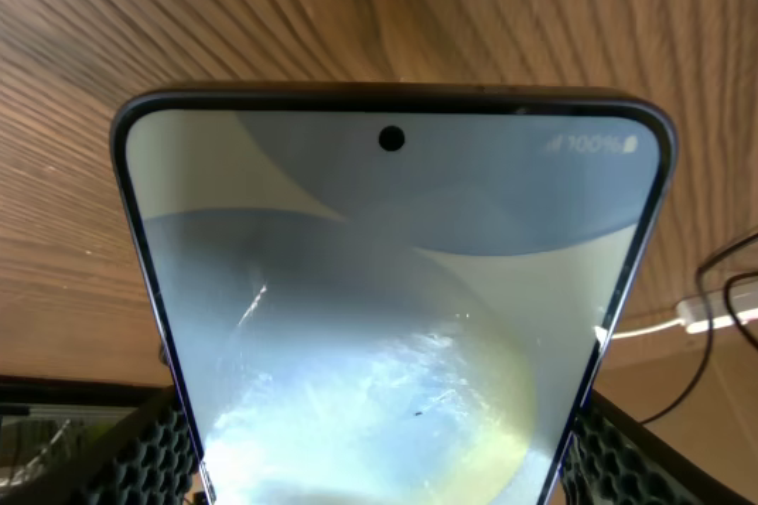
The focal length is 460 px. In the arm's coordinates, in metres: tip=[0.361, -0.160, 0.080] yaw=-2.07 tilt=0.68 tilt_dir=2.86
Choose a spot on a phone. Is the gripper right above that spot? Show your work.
Phone: at (391, 231)
Going straight down, the gripper lands at: (361, 413)
Offset right in the picture ≈ 0.008 m
Offset up in the picture ≈ 0.040 m
Picture right, in the arm's axes = (cos(yaw), sin(yaw)) = (cos(-2.07), sin(-2.07)) = (-0.479, -0.878)
Picture up, in the arm's axes = (-sin(yaw), cos(yaw)) = (0.878, -0.479)
Move = offset right * picture right + offset up * picture up = 0.008 * (-0.479, -0.878) + 0.040 * (0.878, -0.479) = (0.031, -0.026) m
New position = tip + move = (0.361, -0.160) + (0.031, -0.026) = (0.392, -0.186) m
Distance to move = sqrt(0.031^2 + (-0.026)^2) = 0.040 m
Lined up (within 0.02 m)? 0.040 >= 0.02, so no
